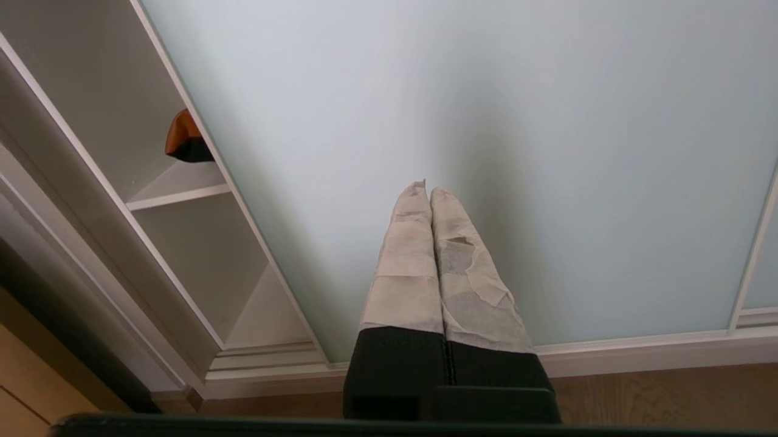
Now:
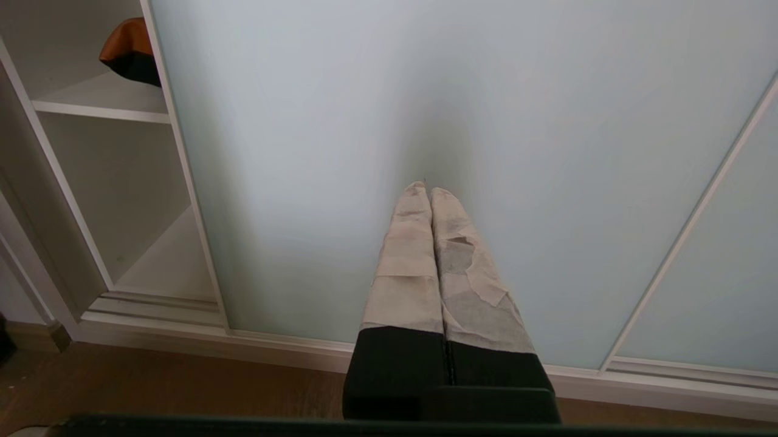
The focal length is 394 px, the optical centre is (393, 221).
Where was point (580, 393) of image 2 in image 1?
[713, 359]
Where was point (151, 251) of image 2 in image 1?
[248, 307]
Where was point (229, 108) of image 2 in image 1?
[274, 162]
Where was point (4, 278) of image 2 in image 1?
[140, 356]
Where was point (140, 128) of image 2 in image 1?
[213, 201]
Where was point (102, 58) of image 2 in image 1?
[167, 152]
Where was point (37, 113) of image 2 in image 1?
[132, 212]
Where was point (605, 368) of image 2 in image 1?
[735, 325]
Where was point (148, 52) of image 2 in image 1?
[198, 134]
